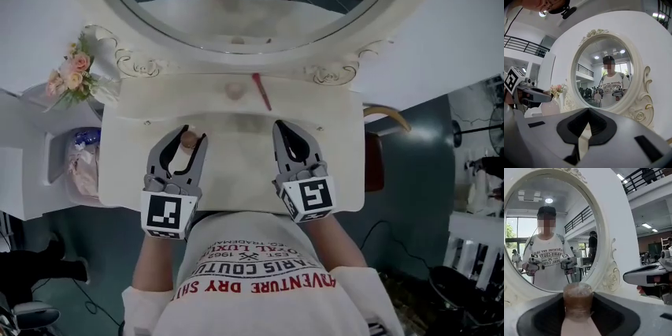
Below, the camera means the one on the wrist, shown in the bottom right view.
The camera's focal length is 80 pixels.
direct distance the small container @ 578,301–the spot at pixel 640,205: 3099 mm
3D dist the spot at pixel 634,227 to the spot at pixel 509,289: 1054 mm
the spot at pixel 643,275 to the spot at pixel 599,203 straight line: 439 mm
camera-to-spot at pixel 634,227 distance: 835 mm
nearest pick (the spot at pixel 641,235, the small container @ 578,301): The small container @ 578,301
